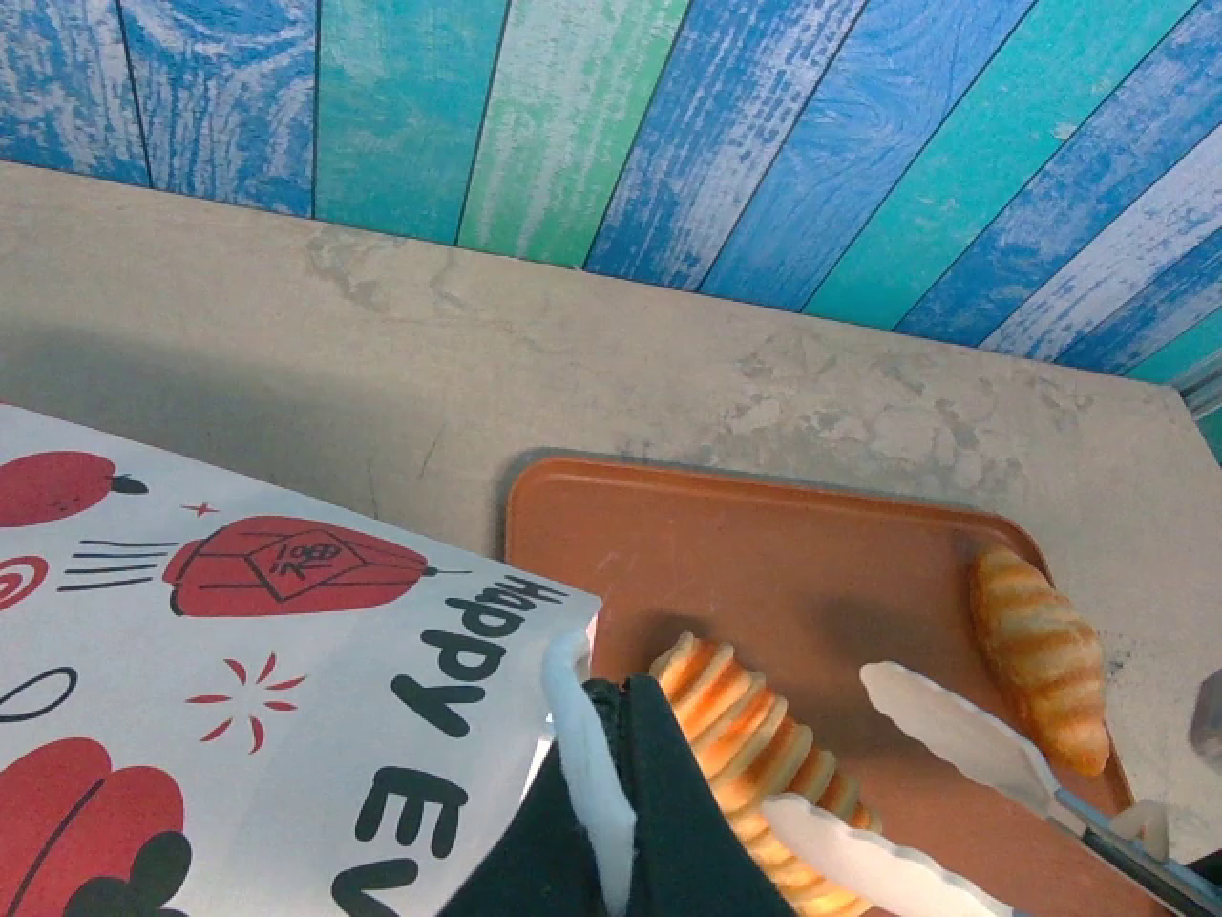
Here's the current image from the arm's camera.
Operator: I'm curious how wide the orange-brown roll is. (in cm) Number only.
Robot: 6.5
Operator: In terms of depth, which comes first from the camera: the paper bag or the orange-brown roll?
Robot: paper bag
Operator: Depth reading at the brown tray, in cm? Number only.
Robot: 46.0
